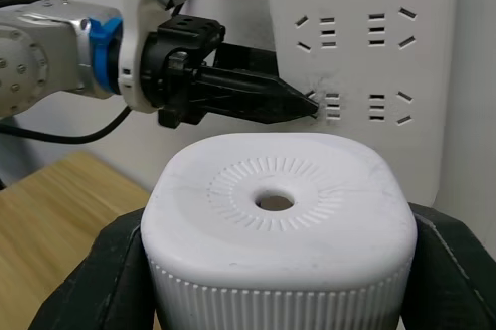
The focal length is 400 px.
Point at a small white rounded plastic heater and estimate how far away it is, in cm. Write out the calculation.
Position in the image: (279, 236)
Opposite edges: (152, 272), (408, 272)
Apparent span = 408 - 152 = 256 px
Actual span ≈ 4.7 cm
Depth = focal length * actual span / apparent span = 400 * 4.7 / 256 = 7.3 cm
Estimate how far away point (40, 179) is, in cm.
62.0
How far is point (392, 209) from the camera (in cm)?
7.8
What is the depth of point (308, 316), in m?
0.07
